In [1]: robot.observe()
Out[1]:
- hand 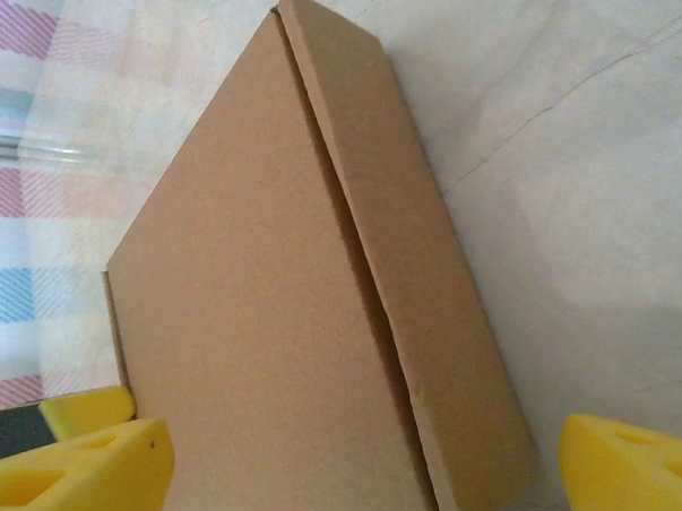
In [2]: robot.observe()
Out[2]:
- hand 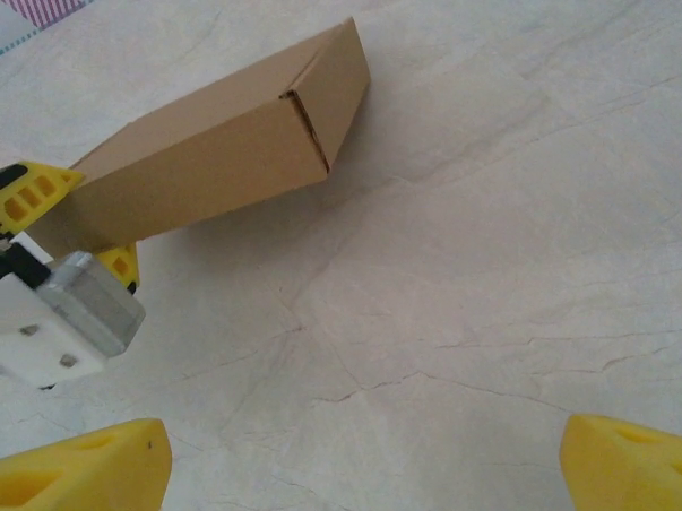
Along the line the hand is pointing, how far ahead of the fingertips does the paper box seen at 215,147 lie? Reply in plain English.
Approx. 0.146 m.
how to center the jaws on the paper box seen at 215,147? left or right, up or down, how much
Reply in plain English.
Needs 0.069 m left and 0.033 m up to point at the paper box seen at 215,147.
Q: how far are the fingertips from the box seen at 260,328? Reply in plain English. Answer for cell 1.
0.056 m away.
